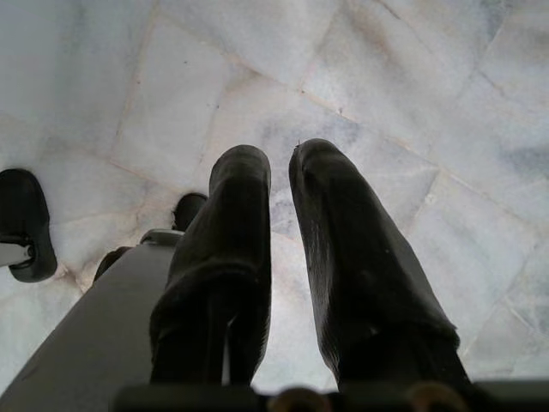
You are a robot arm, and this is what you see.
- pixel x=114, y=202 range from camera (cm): 61
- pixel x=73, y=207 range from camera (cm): 60
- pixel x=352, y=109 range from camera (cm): 65
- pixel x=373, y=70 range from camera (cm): 64
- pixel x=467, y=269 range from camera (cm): 74
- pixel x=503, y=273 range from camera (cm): 75
